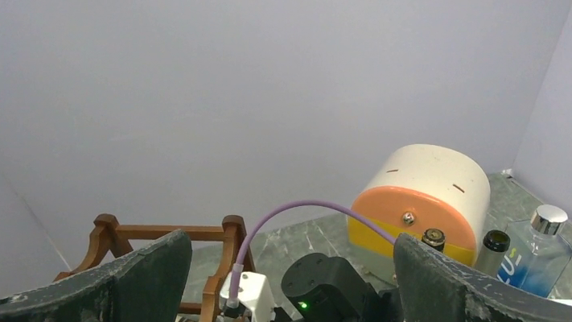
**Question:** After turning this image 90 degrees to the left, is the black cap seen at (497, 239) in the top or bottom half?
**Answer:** top

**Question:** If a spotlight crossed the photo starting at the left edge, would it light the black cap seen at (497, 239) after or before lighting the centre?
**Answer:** after

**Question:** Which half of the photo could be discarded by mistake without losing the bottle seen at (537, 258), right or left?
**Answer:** left

